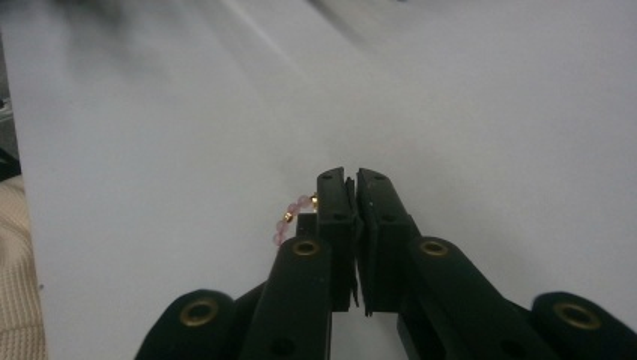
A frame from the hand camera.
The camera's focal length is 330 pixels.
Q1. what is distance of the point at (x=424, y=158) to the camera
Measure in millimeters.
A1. 163

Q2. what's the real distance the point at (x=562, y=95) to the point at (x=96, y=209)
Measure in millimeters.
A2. 251

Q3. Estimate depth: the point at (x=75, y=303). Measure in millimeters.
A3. 133

